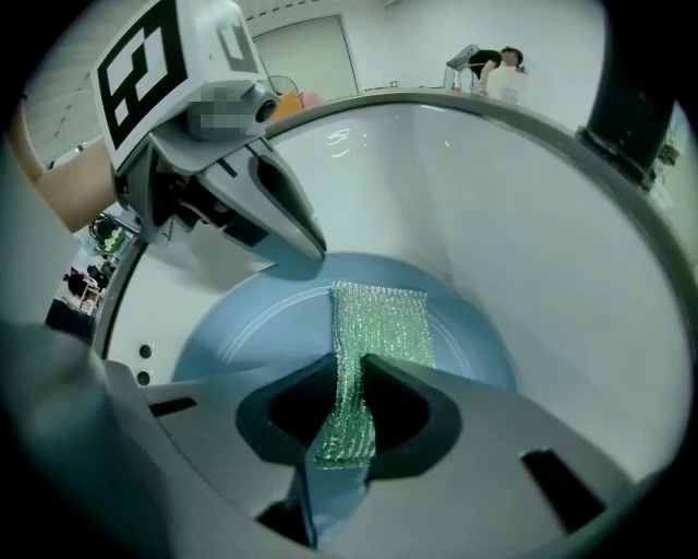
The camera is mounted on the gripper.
Give the 3D distance separating the surface at x=338, y=128 and the surface at x=308, y=123. Measure in centimeters. Answer: Approx. 3.7 centimetres
Depth of the surface at x=308, y=244 from the viewer? Measure in centimeters. Answer: Approx. 12.9 centimetres
For the log: distance between the surface at x=283, y=228 and the surface at x=264, y=219? Measure in centimeters. Answer: Approx. 1.6 centimetres
Is the surface at x=265, y=228 farther from the camera than the surface at x=286, y=257, or is it the other way around? Answer: The surface at x=286, y=257
what is distance of the surface at x=283, y=228 to the camera
Measure in centimeters. Answer: Approx. 11.3 centimetres
